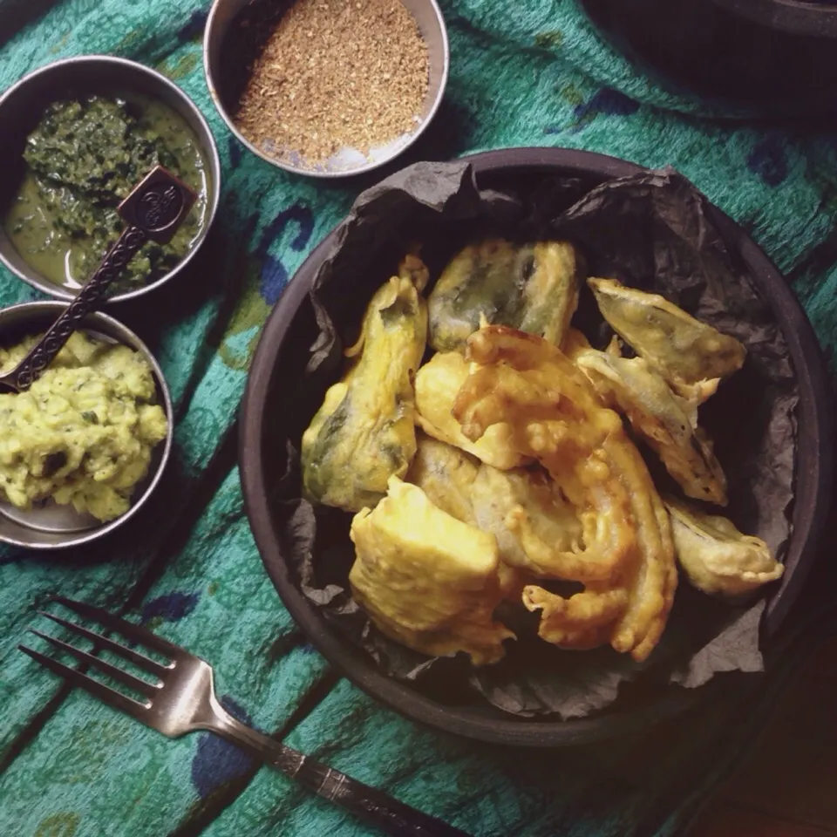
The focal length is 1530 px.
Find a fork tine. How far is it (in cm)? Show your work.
Location: (112, 647)
Opposite edges: (39, 610), (166, 673)
Size in pixels = sqrt((166 - 39)^2 + (673 - 610)^2) = 142 px
Actual size ≈ 4.8 cm
Depth = focal length * actual size / size in pixels = 1530 * 4.8 / 142 = 51.7 cm
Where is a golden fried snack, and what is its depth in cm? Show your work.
Location: (584, 480)
Opposite edges: (498, 326), (652, 648)
Size in pixels = sqrt((652 - 498)^2 + (648 - 326)^2) = 357 px
Actual size ≈ 10.0 cm
Depth = focal length * actual size / size in pixels = 1530 * 10.0 / 357 = 42.9 cm
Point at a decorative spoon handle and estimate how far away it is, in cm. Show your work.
Location: (77, 309)
Opposite edges: (14, 387), (141, 230)
Size in pixels = sqrt((141 - 14)^2 + (387 - 230)^2) = 202 px
Actual size ≈ 6.6 cm
Depth = focal length * actual size / size in pixels = 1530 * 6.6 / 202 = 50.0 cm
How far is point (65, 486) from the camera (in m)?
0.497
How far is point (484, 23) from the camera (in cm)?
51.6
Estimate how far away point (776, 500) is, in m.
0.440
